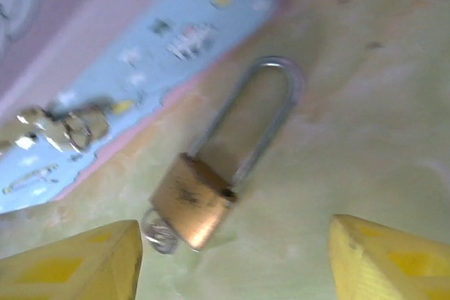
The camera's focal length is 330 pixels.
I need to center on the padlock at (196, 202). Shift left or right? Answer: left
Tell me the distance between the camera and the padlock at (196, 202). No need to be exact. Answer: approx. 5 inches
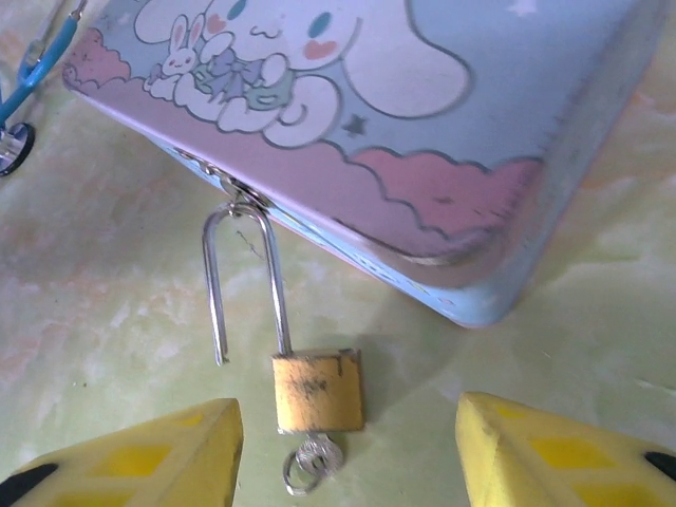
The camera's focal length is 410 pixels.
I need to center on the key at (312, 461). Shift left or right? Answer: left
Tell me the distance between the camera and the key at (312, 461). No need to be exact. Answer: approx. 6 inches
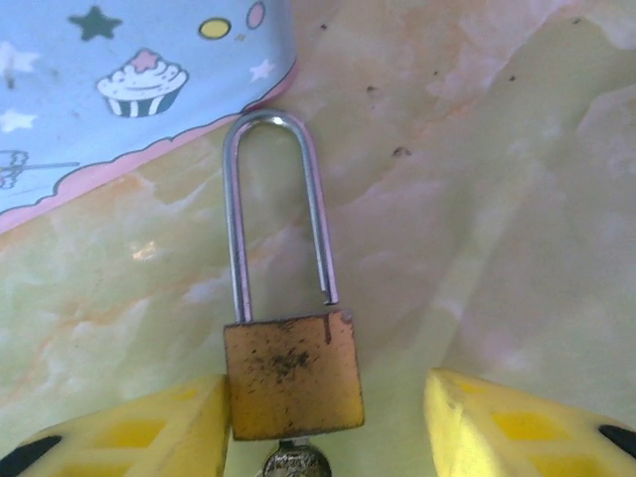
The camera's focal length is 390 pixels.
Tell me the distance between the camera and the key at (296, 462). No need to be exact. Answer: approx. 4 inches
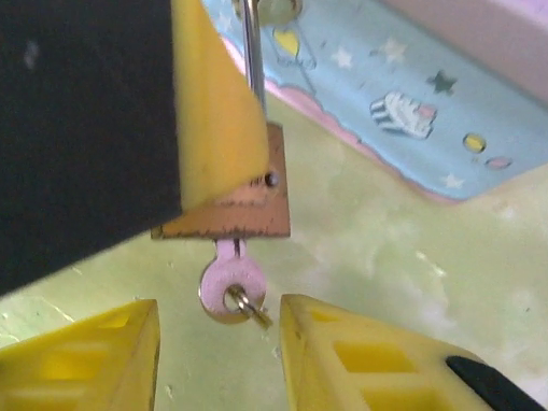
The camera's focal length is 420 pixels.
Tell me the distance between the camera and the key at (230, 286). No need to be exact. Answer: approx. 4 inches
